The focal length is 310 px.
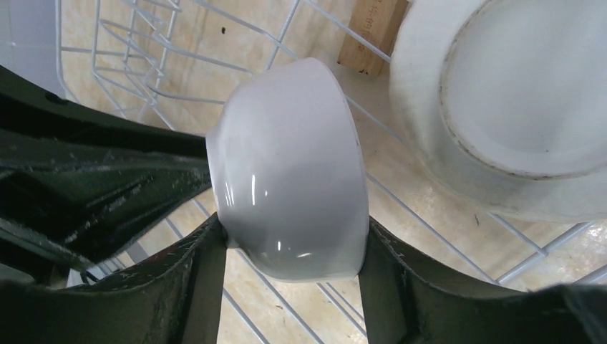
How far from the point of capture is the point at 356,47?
0.606 ft

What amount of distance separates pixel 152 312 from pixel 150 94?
342 millimetres

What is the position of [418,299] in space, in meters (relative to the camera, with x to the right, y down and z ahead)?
(0.025, 0.027, 0.067)

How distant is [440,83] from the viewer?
0.098 metres

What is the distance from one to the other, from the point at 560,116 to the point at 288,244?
0.092 metres

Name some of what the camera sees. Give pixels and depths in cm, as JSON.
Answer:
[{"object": "small white bowl", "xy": [290, 172], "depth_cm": 11.2}]

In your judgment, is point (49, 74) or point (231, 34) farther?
point (49, 74)

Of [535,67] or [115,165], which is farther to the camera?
[115,165]

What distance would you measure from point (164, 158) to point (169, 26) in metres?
0.213

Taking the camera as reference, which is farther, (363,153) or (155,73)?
(155,73)

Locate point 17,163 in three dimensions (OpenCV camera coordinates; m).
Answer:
(-0.106, -0.004, 0.113)

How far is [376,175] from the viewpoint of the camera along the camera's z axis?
214mm

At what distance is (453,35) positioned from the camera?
0.314 ft

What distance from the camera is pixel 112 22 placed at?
342 millimetres

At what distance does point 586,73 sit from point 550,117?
1.2cm

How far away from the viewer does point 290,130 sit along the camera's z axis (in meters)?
0.114

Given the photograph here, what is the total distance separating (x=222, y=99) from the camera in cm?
28.3

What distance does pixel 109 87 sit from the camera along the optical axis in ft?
1.302
